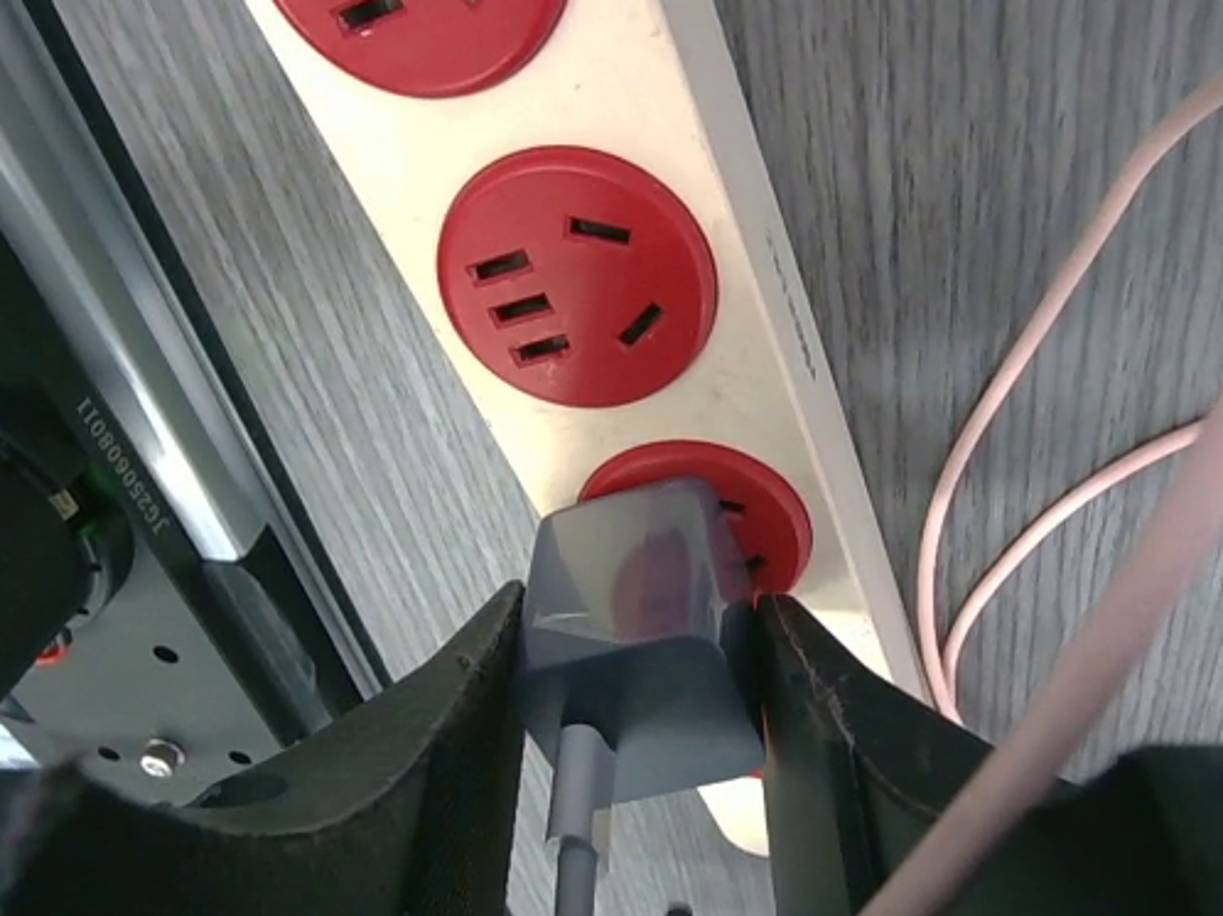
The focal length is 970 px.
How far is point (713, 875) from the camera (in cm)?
27.1
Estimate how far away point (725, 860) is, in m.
0.265
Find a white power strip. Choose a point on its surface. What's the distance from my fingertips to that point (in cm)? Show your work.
Where the fingertips would meet: pixel (648, 612), depth ≈ 14.9 cm
White power strip: pixel (632, 82), depth ≈ 10.8 cm
Forward = object depth − fingertip depth = 10.8 − 14.9 = -4.1 cm
Right of the fingertips ≈ -0.1 cm
Down from the fingertips ≈ -6.4 cm
Straight-line distance = √(forward² + right² + down²) = √((-4.1)² + (-0.1)² + (-6.4)²) = 7.6 cm
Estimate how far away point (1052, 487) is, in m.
0.170
